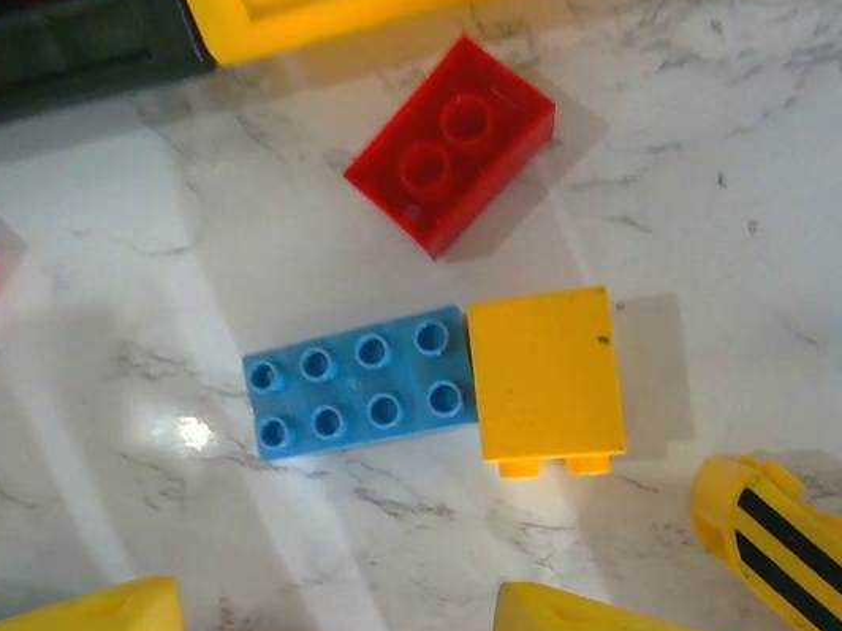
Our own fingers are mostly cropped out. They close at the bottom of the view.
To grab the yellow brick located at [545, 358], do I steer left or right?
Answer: right
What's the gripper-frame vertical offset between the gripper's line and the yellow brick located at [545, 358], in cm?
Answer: up by 1.5
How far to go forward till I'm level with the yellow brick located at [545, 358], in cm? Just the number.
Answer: 6.2
